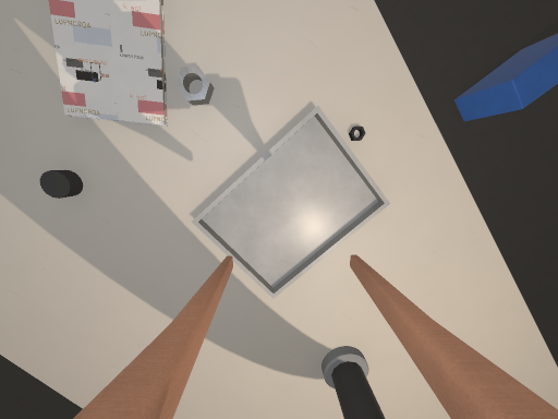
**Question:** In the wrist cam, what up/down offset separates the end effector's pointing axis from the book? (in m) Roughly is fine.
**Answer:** Nudge it 0.19 m up.

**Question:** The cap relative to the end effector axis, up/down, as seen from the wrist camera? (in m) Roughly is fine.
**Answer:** 0.04 m up.

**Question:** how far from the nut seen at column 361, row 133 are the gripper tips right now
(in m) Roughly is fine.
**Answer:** Roughly 0.24 m.

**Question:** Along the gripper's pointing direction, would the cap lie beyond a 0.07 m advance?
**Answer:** Yep

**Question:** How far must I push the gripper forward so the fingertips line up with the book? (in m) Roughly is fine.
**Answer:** That'd be 0.16 m.

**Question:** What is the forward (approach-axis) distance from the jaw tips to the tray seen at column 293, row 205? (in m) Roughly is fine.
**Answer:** Still 0.18 m.

